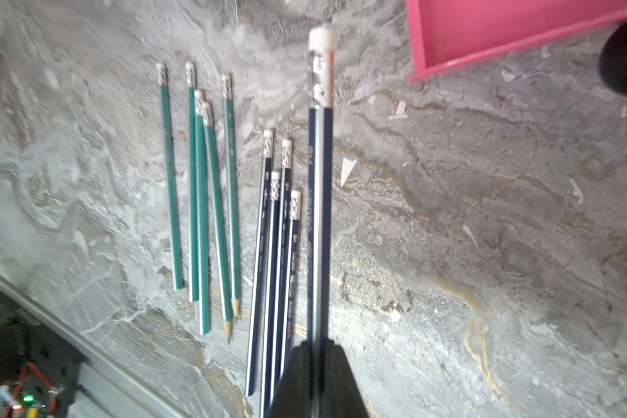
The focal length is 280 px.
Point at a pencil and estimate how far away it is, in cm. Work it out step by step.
Position in the image: (160, 66)
Endpoints: (161, 63), (178, 289)
Size in the image = √((178 - 161)² + (289 - 63)²) = 227 px
Real size ≈ 18.5 cm
Depth = focal length · real size / size in the image = 280 · 18.5 / 227 = 22.8 cm
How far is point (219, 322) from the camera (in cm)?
22.4
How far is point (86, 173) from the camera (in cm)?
28.4
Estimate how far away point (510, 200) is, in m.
0.157
